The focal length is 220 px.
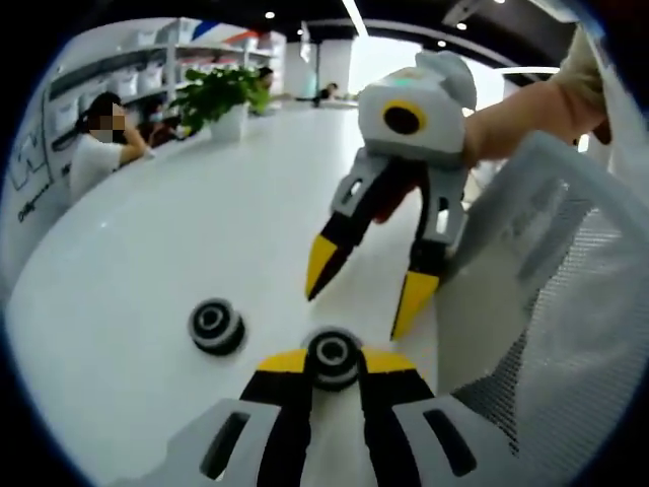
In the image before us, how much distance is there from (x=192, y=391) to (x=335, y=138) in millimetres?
684

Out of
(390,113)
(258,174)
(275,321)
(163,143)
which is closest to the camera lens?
(390,113)

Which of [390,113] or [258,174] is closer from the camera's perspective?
[390,113]

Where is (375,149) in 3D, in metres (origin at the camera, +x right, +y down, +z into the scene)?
(0.035, -0.077, 0.153)

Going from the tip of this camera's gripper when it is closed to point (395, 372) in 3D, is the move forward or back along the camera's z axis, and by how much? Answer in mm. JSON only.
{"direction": "back", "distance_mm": 37}

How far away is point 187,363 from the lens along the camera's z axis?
121 mm

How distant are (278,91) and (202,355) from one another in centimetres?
508.7

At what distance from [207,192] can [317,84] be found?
1.88 m

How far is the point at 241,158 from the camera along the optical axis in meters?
0.46

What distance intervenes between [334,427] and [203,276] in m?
0.18

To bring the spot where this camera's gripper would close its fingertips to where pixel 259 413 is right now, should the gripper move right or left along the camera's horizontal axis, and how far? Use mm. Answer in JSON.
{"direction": "left", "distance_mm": 25}

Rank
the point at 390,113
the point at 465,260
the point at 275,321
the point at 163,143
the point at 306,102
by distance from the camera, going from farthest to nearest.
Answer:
the point at 306,102, the point at 163,143, the point at 465,260, the point at 275,321, the point at 390,113

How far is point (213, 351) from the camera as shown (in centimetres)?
12.5

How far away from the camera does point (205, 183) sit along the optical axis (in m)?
0.36

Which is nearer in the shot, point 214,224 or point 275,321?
point 275,321

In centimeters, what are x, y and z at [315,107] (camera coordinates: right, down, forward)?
(-13.8, -130.7, 167.1)

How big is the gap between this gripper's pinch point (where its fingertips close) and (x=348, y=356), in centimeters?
1.1

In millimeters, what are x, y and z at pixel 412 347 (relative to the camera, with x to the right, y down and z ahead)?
(62, 75, 145)

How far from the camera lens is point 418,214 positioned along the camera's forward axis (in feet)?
0.94

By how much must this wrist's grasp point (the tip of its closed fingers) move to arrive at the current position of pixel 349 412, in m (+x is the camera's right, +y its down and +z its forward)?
(0.008, 0.046, -0.006)

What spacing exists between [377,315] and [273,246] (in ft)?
0.42

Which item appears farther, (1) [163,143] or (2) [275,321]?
(1) [163,143]

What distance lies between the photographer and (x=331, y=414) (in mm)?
108

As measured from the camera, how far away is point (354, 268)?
8.11 inches

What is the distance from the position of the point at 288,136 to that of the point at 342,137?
17.8 centimetres

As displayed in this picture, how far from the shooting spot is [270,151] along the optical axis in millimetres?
498

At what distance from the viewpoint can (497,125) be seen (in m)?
0.14
